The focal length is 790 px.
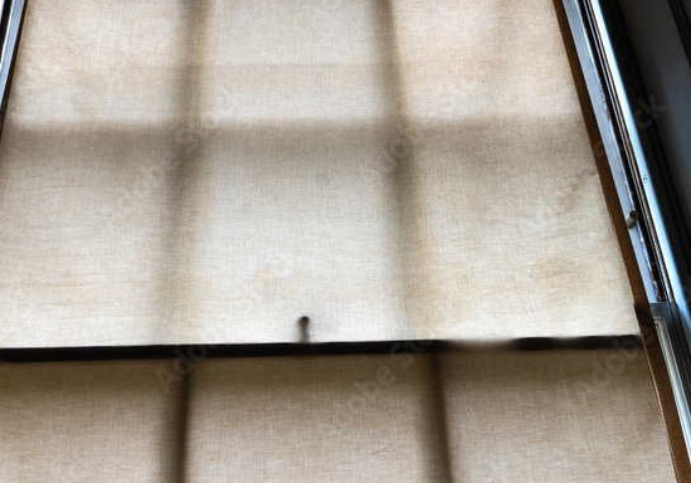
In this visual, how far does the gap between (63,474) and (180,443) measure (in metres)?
0.23

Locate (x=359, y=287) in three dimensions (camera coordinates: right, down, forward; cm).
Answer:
(3, 10, 172)

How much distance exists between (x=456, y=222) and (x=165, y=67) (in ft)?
2.62

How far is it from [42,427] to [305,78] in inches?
38.9

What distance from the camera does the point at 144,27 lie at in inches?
76.6

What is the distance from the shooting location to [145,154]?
71.1 inches

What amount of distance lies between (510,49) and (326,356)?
0.91 metres

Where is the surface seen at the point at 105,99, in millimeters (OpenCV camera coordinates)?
(-578, -339, 1850)

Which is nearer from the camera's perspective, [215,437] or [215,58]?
[215,437]

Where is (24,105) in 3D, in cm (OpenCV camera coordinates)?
(-76, -32, 182)

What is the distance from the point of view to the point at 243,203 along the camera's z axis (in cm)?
178

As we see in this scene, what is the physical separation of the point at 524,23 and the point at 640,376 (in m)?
0.90

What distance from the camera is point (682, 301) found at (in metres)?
1.69

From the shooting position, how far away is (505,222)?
5.89 feet

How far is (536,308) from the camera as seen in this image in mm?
1717

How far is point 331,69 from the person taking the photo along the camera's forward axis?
1.94 meters

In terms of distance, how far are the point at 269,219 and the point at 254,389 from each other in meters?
0.38

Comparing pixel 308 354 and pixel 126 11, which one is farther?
pixel 126 11

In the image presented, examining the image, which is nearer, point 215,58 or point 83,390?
point 83,390

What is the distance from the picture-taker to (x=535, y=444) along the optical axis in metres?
1.61

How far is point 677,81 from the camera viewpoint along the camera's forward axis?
1746mm
